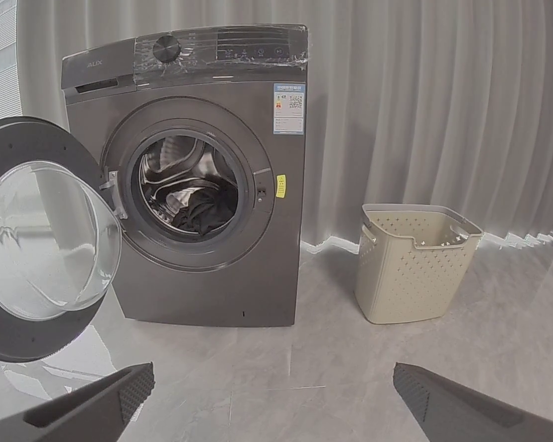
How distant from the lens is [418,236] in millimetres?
936

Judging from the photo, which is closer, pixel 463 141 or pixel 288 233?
pixel 288 233

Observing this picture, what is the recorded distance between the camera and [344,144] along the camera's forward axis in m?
1.113

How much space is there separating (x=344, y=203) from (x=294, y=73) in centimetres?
82.8

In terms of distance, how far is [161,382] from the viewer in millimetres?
591

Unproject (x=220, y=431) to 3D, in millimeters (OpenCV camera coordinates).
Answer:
(-130, 496, 484)

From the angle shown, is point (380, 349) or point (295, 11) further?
point (295, 11)

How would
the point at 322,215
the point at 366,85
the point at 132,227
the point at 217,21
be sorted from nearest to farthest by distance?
the point at 132,227 < the point at 217,21 < the point at 366,85 < the point at 322,215

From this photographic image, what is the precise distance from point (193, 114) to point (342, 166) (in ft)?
2.600

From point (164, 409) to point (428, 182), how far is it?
55.49 inches

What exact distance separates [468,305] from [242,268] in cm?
91.9

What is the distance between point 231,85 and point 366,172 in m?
0.840

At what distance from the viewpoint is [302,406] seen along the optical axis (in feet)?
1.818

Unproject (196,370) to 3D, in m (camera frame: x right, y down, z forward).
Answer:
(-0.224, 0.423, 0.640)

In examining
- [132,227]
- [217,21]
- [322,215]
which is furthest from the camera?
[322,215]

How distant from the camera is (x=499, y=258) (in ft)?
3.924

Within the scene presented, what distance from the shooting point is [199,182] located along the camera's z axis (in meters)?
0.698

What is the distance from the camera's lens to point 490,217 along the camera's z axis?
1.290 meters

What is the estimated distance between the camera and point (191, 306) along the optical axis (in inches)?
29.67

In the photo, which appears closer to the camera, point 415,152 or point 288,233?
point 288,233

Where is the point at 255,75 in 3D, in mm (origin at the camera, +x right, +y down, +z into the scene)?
(-42, -305, 501)

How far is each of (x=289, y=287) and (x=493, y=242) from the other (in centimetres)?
149.9

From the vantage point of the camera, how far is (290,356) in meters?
0.702
